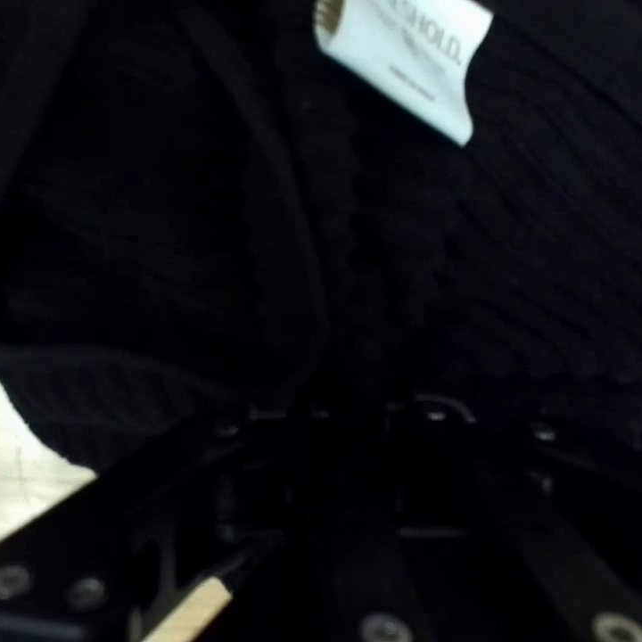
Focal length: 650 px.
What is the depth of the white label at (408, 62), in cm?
15.5
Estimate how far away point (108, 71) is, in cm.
16.1
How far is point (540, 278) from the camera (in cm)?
15.6
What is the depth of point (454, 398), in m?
0.154
